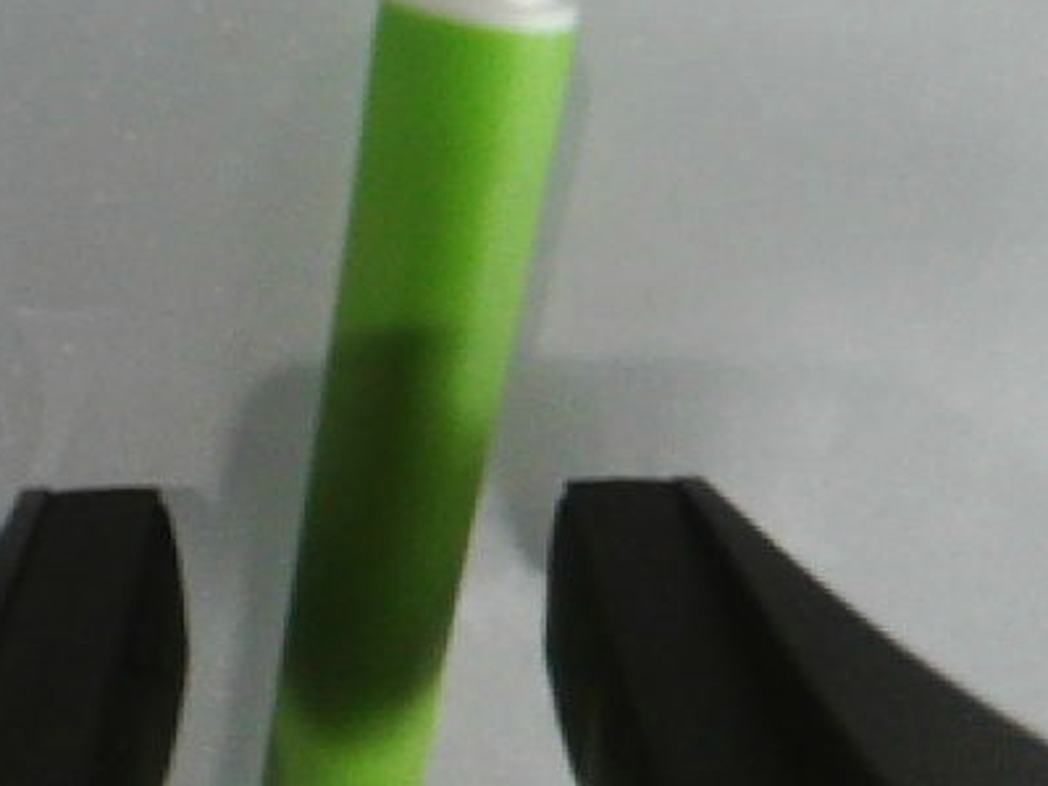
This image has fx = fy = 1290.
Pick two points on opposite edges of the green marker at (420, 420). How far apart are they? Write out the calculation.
True size: about 1.4 cm
Edge pixels: (322, 405), (491, 431)
Size in pixels = sqrt((491 - 322)^2 + (431 - 405)^2) = 171 px
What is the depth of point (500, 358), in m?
0.10
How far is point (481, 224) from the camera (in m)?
0.10
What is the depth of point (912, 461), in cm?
12.3
